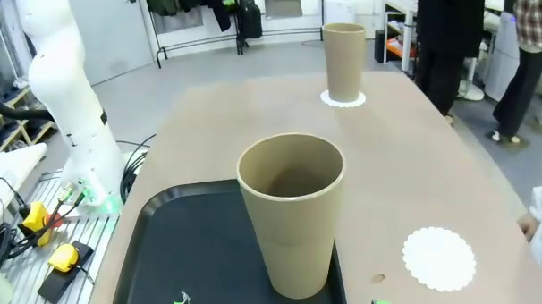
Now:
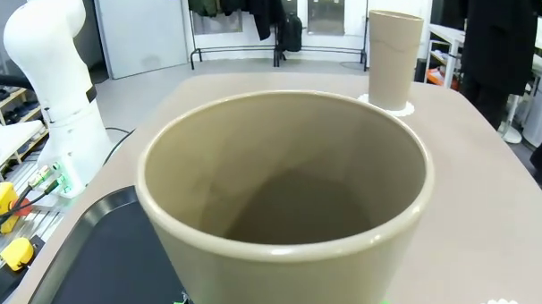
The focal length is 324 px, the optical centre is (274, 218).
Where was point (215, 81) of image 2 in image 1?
[203, 93]
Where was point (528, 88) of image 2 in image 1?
[484, 47]
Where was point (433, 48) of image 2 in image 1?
[389, 19]
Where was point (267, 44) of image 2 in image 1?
[229, 34]
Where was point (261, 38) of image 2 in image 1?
[222, 29]
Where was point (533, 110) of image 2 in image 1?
[492, 67]
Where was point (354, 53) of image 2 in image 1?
[314, 31]
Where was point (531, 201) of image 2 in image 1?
[458, 159]
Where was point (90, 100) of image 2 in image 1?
[104, 123]
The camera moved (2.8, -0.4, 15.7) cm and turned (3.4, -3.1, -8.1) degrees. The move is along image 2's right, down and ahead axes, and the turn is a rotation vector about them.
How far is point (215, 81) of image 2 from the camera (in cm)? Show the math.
Match in image 1: (203, 93)
Lens distortion: too large to triangulate
Depth by eye ≈ 59.8 cm
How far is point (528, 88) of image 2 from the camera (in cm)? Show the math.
Match in image 1: (484, 47)
Lens distortion: too large to triangulate
Depth by eye ≈ 183.7 cm
